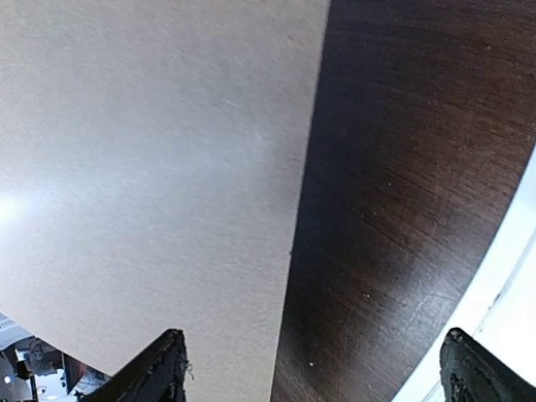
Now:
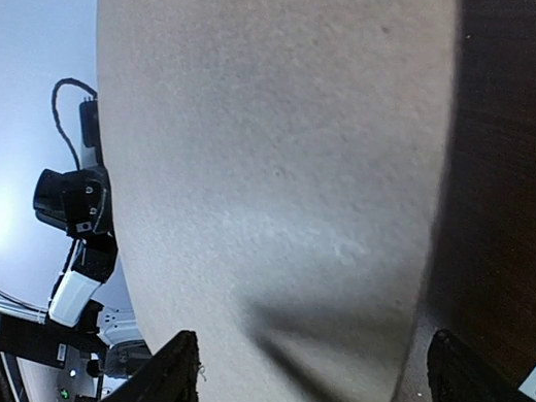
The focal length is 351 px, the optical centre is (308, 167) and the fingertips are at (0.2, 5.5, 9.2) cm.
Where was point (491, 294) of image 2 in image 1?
[368, 239]
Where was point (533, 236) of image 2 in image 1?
[416, 165]
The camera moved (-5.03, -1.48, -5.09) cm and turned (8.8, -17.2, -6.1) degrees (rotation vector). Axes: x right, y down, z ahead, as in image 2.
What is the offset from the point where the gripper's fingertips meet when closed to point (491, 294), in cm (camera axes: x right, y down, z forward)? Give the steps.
Match in image 1: (368, 239)
Lens distortion: too large to triangulate
Estimated depth ~ 23.3 cm
Right of the camera ~ 14.1 cm
Down from the camera ~ 9.8 cm
From the fingertips = (right, down, depth) - fingertips = (14.1, 9.8, 23.3) - (0.2, 5.5, 9.2) = (13.9, 4.3, 14.1) cm
Is that point where the fingertips would close? no
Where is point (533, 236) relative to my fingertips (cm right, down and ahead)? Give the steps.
Match in image 1: (416, 165)
Lens distortion: too large to triangulate
Estimated depth ~ 21.1 cm
Right of the camera ~ 16.1 cm
Down from the camera ~ 5.0 cm
From the fingertips = (right, down, depth) - fingertips = (16.1, 5.0, 21.1) - (0.2, 5.5, 9.2) = (15.9, -0.5, 11.9) cm
Is that point where the fingertips would close? no
